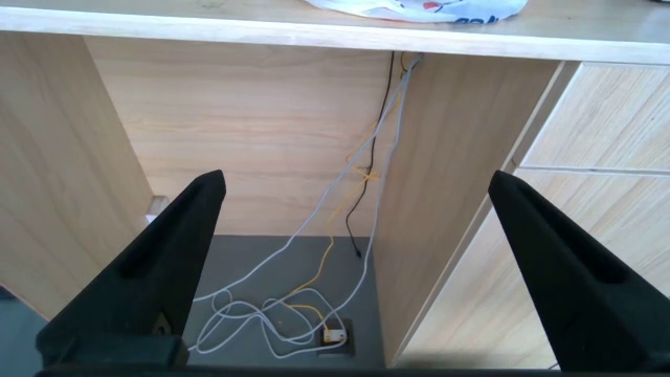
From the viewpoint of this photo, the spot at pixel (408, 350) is 81.8 cm away.
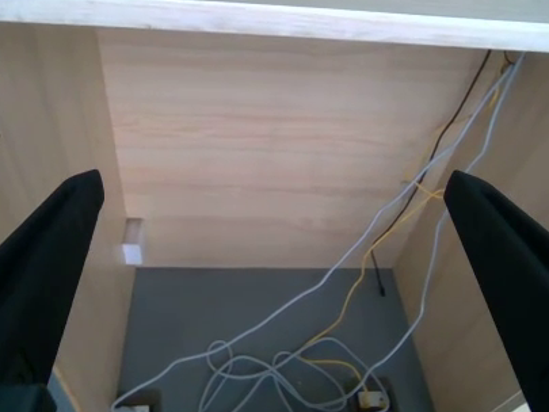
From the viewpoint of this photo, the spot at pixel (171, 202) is 102.2 cm away.
